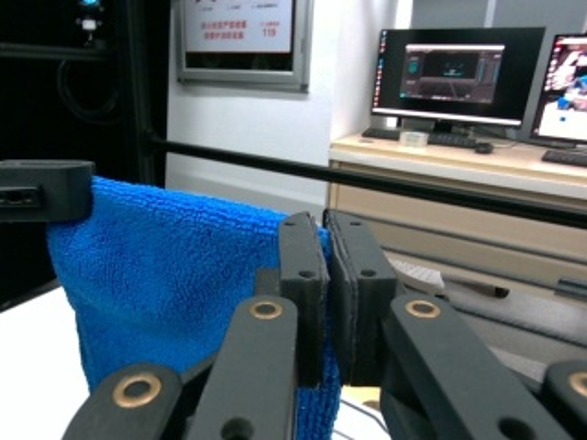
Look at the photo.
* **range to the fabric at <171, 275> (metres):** 0.15
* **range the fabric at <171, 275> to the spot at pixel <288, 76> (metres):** 1.45
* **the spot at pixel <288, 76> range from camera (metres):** 1.49
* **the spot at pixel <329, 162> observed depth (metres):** 1.53
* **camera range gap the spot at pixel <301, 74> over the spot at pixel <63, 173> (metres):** 1.29
